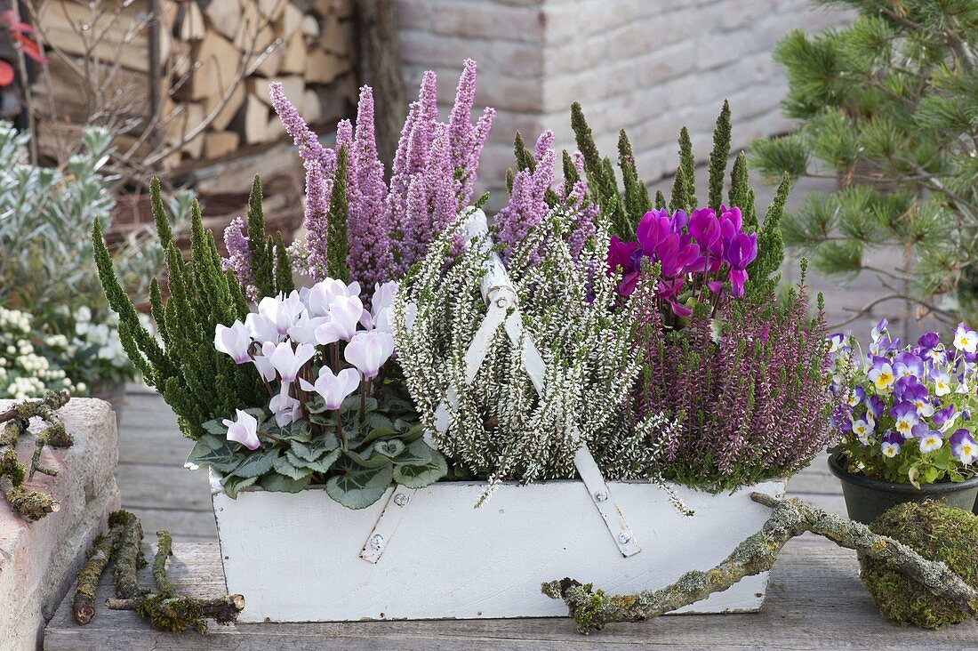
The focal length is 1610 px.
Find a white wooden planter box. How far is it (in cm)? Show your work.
Location: (473, 552)
Endpoints: (223, 560), (759, 528)
Size in pixels = √((759 − 223)² + (560 − 528)²) = 537 px
True size ≈ 45.0 cm
Distance from the camera = focal length × true size / size in pixels = 1610 × 45.0 / 537 = 134.9 cm
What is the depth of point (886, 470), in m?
1.447
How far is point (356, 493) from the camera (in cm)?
129.2
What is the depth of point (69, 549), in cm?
142.2
